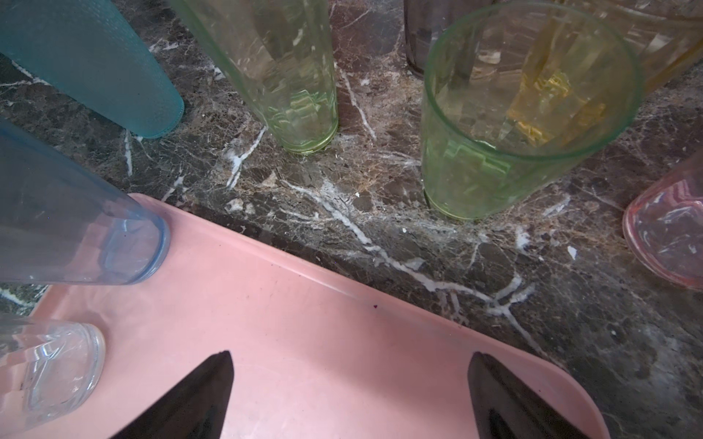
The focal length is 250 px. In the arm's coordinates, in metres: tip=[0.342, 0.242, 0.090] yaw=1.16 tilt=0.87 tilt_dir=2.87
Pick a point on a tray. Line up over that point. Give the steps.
Tray: at (350, 364)
Where the gripper would land: (364, 354)
Offset right in the image: about -0.009 m
Offset up in the image: about -0.006 m
Image right, in the arm's axes = (cos(yaw), sin(yaw)) = (cos(1.16), sin(1.16)) = (0.399, 0.917)
Image up, in the arm's axes = (-sin(yaw), cos(yaw)) = (-0.917, 0.399)
Move = offset right * image right + offset up * image up = -0.009 * (0.399, 0.917) + (-0.006) * (-0.917, 0.399) = (0.002, -0.011) m
New position = tip + move = (0.342, 0.242) + (0.002, -0.011) = (0.344, 0.231) m
Length of the move = sqrt(0.002^2 + (-0.011)^2) = 0.011 m
Lined up to begin with (within 0.02 m)? 0.011 < 0.02, so yes
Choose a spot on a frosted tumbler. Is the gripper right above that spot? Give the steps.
Frosted tumbler: at (79, 233)
Where the gripper would land: (364, 354)
Offset right in the image: about -0.160 m
Offset up in the image: about 0.064 m
Image right, in the arm's axes = (cos(yaw), sin(yaw)) = (cos(1.16), sin(1.16)) = (0.399, 0.917)
Image up, in the arm's axes = (-sin(yaw), cos(yaw)) = (-0.917, 0.399)
Move = offset right * image right + offset up * image up = -0.160 * (0.399, 0.917) + 0.064 * (-0.917, 0.399) = (-0.123, -0.121) m
New position = tip + move = (0.342, 0.242) + (-0.123, -0.121) = (0.219, 0.121) m
Length of the move = sqrt((-0.123)^2 + (-0.121)^2) = 0.173 m
Lined up (within 0.02 m)? 0.173 >= 0.02, so no
